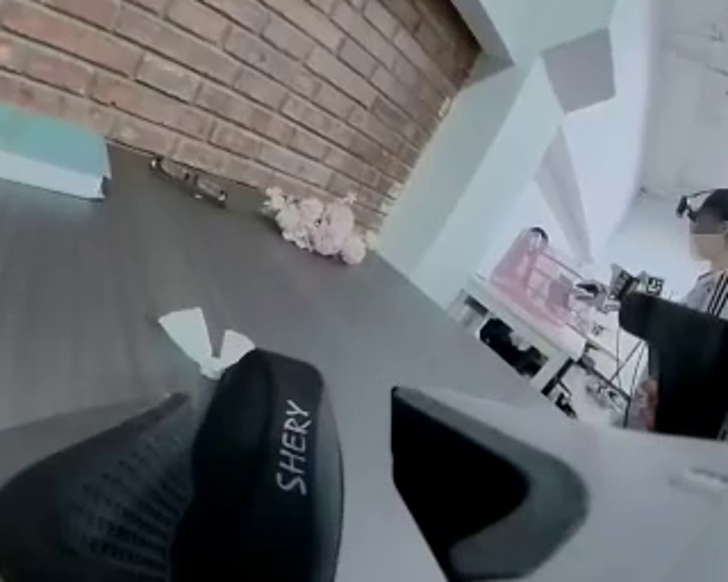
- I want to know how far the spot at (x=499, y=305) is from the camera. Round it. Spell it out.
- one hundred thirty-nine centimetres
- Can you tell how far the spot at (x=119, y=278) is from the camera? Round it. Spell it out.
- twenty-four centimetres
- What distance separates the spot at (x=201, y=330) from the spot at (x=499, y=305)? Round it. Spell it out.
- one hundred thirty-three centimetres
